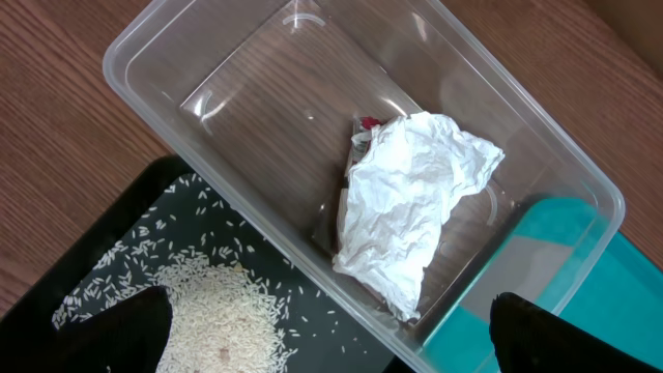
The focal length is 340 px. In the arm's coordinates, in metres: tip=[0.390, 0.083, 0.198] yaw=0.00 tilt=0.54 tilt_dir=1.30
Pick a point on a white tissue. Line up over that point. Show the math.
White tissue: pixel (429, 164)
Where the gripper would land: (300, 254)
Gap right in the picture ≈ 0.107 m
Gap up in the picture ≈ 0.065 m
Picture right, in the arm's axes = (cos(yaw), sin(yaw)) = (cos(0.00), sin(0.00)) = (1.000, 0.000)
Picture up, in the arm's axes = (-sin(yaw), cos(yaw)) = (0.000, 1.000)
Move = gap right * picture right + gap up * picture up = 0.107 * (1.000, 0.000) + 0.065 * (0.000, 1.000) = (0.107, 0.065) m
New position = tip + move = (0.390, 0.083) + (0.107, 0.065) = (0.497, 0.148) m
Distance to move = sqrt(0.107^2 + 0.065^2) = 0.125 m
Lined up before the move (within 0.02 m)? 0.125 >= 0.02, so no
